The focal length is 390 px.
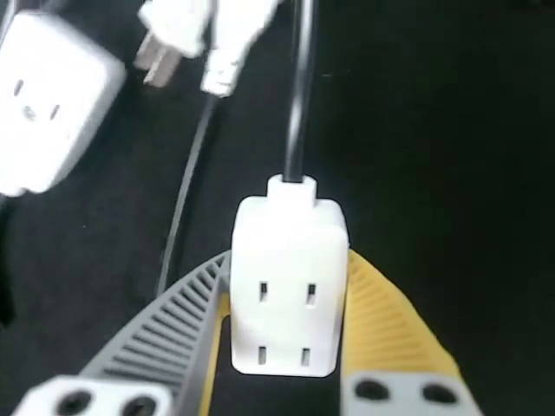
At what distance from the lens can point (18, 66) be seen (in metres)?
0.124

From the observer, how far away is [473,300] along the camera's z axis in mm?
180

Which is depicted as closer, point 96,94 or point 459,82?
point 96,94

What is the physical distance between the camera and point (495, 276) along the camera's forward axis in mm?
178

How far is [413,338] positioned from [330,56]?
105mm

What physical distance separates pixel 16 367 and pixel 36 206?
0.073 meters

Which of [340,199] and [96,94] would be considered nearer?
[96,94]

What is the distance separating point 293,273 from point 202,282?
0.025m

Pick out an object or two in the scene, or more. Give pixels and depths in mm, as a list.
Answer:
- socket [286, 299]: 110 mm
- loose plug [173, 31]: 128 mm

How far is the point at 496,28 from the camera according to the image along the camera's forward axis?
0.497 feet

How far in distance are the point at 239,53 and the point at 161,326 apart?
0.321 ft

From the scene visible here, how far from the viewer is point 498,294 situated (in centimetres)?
18.0

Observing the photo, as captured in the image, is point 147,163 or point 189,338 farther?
point 147,163

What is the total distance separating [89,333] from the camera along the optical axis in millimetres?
169

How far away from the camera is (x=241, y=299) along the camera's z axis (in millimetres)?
110

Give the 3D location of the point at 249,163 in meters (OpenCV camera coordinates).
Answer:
(-0.007, -0.016, 0.157)

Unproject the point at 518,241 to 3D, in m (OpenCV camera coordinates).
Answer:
(0.110, 0.017, 0.174)

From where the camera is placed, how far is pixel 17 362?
0.556ft
